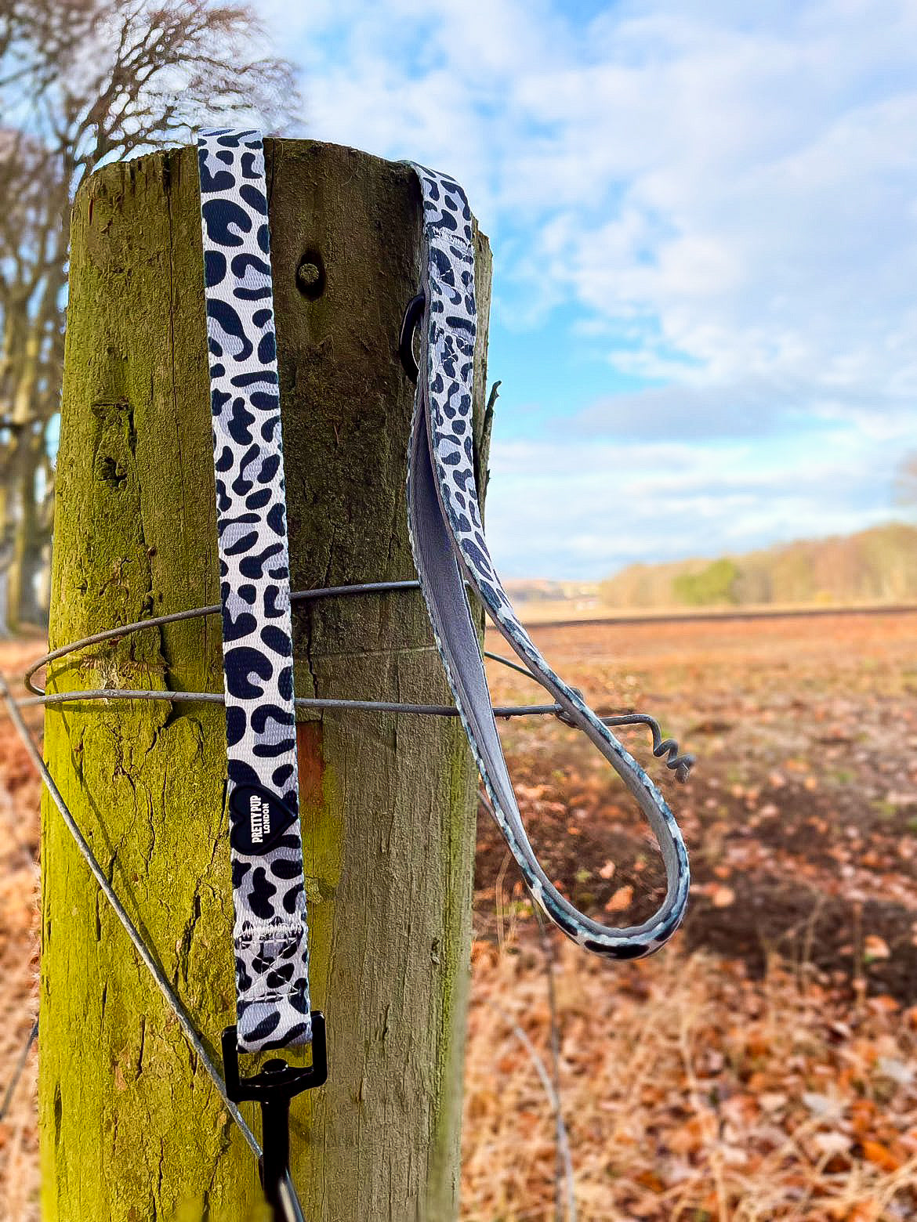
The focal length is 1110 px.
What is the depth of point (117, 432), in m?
0.440
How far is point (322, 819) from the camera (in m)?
0.428
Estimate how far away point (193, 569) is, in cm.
42.6
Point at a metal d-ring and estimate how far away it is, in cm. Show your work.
Location: (410, 336)
Edges: (411, 380), (418, 294)
Size in the image = √((418 − 411)² + (380 − 294)²) = 86 px
True size ≈ 3.5 cm
Distance = focal length × true size ÷ size in the image = 1110 × 3.5 ÷ 86 = 45.2 cm
